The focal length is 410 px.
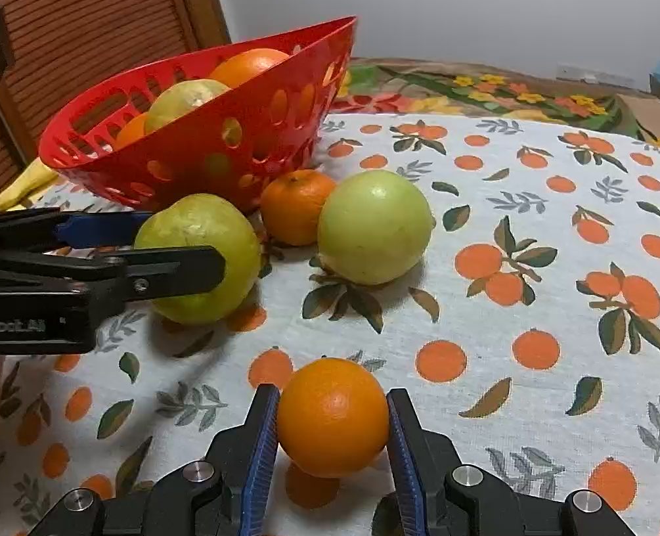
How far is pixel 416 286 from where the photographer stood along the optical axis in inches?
7.56

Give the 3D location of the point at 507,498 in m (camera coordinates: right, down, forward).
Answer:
(0.036, 0.046, 0.066)

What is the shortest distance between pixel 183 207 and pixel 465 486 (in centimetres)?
15.6

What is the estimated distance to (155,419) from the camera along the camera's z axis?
0.16m

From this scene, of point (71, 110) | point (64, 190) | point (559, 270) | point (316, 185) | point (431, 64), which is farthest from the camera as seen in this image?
point (431, 64)

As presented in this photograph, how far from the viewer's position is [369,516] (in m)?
0.12

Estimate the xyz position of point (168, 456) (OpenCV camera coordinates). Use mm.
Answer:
(-69, 79, 148)

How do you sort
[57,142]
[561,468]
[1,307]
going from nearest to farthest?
[1,307] → [561,468] → [57,142]

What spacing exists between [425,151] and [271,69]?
153mm

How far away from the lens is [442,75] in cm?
114.8

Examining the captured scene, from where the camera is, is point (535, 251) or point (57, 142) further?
point (57, 142)

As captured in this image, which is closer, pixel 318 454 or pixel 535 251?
pixel 318 454

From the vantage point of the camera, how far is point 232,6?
1.97 meters

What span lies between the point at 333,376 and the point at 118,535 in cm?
7.0

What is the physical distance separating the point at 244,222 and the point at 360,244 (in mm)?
55

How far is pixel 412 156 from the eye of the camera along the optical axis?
28.6 centimetres

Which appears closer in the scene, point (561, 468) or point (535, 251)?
point (561, 468)

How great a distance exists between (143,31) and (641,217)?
4.223 feet

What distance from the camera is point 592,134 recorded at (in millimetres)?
274

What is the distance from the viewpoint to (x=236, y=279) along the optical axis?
0.18 metres

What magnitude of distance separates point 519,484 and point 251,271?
143 millimetres

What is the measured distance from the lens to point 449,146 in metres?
0.29

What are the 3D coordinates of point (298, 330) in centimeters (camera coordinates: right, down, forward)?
(-1.5, 2.9, 18.6)
